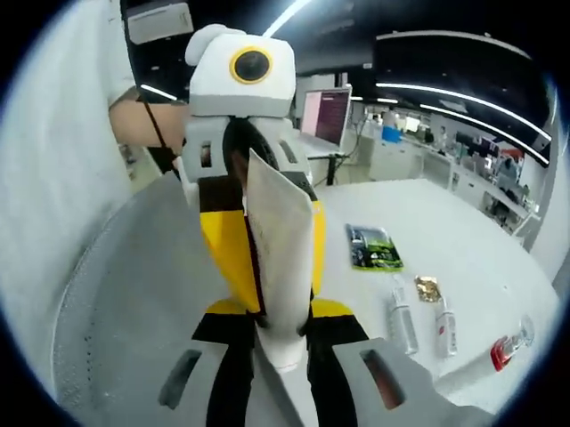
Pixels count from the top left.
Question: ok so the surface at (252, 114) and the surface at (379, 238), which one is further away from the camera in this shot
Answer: The surface at (379, 238)

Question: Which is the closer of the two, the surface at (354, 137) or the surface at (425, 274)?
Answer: The surface at (425, 274)

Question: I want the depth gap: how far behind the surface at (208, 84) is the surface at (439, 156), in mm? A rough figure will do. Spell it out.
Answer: One thousand two hundred seventy-three millimetres

